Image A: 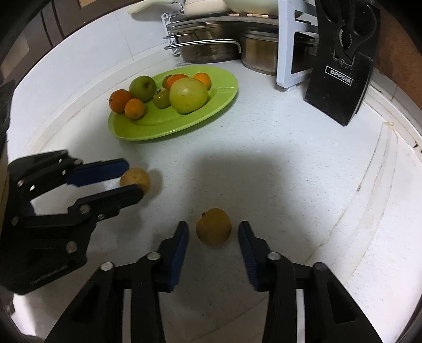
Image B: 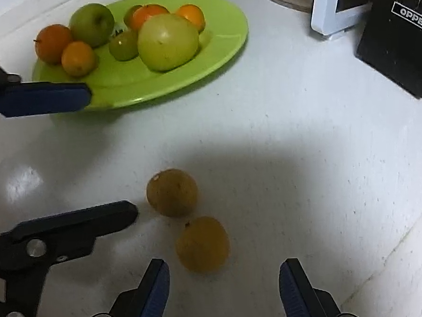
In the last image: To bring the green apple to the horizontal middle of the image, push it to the right.
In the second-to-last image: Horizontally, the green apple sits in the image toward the left.
